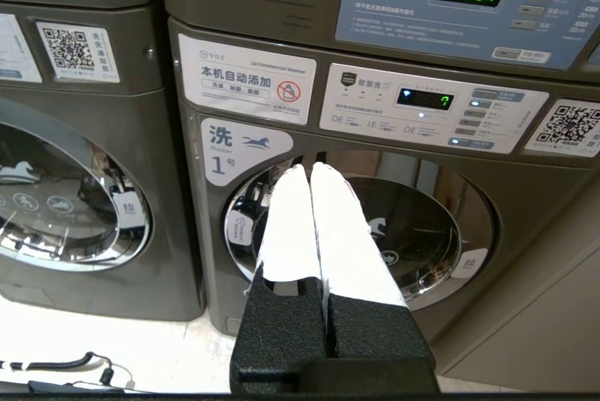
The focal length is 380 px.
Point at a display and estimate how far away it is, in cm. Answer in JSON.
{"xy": [435, 101], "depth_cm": 49.0}
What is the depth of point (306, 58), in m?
0.477
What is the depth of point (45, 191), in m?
0.781
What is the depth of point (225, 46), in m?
0.488
